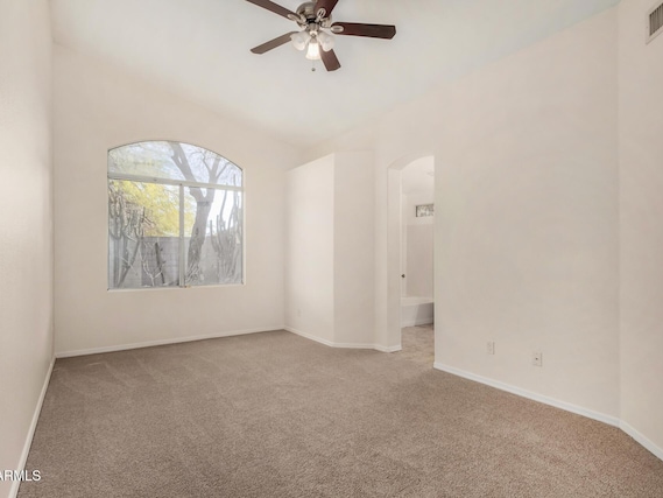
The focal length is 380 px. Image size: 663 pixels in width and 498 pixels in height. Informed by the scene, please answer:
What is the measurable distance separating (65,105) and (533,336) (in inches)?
219

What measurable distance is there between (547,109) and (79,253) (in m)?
5.13

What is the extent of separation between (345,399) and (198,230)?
3.45 m

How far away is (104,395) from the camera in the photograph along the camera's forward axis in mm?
3245

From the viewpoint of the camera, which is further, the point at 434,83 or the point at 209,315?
the point at 209,315

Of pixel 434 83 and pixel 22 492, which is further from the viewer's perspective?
pixel 434 83

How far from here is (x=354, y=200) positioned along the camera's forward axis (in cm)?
484

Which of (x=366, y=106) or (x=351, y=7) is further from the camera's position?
(x=366, y=106)

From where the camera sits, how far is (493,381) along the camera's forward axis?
3.44 metres

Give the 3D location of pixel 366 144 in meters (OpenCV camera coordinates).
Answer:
(0.46, -1.37, 4.96)

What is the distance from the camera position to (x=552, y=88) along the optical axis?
3.02 meters

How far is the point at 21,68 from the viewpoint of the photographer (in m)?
2.38

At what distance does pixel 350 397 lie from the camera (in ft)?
10.4

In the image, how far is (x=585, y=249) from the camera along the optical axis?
2.84 m

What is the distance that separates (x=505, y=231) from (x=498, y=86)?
1.30 m

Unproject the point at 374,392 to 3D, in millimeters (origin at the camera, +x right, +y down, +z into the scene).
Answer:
(374, 1245, 3288)

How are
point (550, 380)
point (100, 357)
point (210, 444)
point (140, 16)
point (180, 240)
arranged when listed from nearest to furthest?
point (210, 444), point (550, 380), point (140, 16), point (100, 357), point (180, 240)

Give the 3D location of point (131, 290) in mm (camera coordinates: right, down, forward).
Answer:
(-2584, 541, 4875)

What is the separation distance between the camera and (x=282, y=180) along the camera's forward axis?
6.07 metres

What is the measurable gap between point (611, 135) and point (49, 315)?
5.21 meters

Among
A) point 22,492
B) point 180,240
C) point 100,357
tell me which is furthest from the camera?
point 180,240

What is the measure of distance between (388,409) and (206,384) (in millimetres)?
1711

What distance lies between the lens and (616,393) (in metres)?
2.67
